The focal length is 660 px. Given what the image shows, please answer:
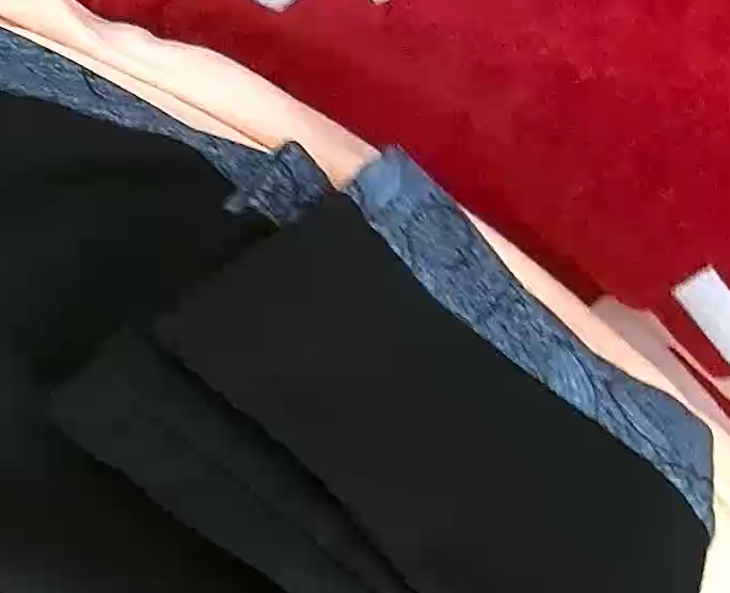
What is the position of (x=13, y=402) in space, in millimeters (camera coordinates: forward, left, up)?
(164, 97, -26)

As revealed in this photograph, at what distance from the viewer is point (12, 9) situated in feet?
0.985

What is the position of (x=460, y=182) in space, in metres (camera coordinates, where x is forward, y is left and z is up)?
(0.308, -0.045, 0.054)

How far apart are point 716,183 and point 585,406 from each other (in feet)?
0.368

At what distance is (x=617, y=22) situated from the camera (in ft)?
0.779

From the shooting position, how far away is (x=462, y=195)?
1.024 ft

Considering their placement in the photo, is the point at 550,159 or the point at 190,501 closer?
the point at 190,501

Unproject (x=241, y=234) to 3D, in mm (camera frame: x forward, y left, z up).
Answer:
(222, 40, 22)

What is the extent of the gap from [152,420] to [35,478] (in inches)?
1.42

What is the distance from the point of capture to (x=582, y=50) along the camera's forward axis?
24.8cm

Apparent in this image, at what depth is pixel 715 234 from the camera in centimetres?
26.5

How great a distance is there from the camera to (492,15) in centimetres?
25.5

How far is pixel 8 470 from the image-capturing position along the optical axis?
0.507 feet

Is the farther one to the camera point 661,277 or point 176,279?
point 661,277

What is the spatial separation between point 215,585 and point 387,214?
143 millimetres

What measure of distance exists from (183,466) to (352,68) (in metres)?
0.201

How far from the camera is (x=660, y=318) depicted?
30.2 cm

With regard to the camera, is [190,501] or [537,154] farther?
[537,154]

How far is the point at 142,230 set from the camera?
20.8 centimetres

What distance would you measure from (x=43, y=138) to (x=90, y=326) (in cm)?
8.2

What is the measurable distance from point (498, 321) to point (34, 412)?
0.545 ft
